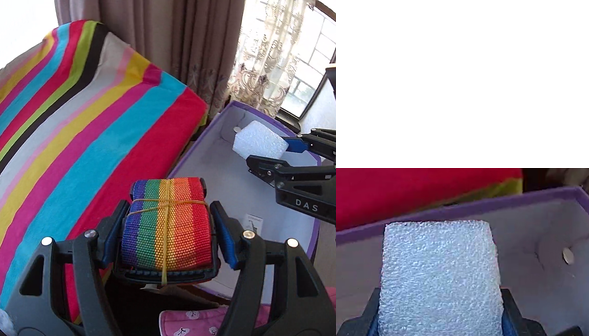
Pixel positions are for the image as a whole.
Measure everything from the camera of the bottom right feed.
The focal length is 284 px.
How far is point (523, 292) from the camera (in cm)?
27.3
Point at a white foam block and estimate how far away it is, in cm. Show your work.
Pixel: (441, 285)
Edges: (380, 290), (500, 286)
Span in pixels = √((500 − 380)² + (290 − 286)²) = 120 px
Physical span ≈ 4.2 cm
Distance = focal length × physical span ÷ span in pixels = 284 × 4.2 ÷ 120 = 9.9 cm
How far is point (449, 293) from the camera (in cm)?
9.5
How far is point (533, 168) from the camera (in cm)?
103.8
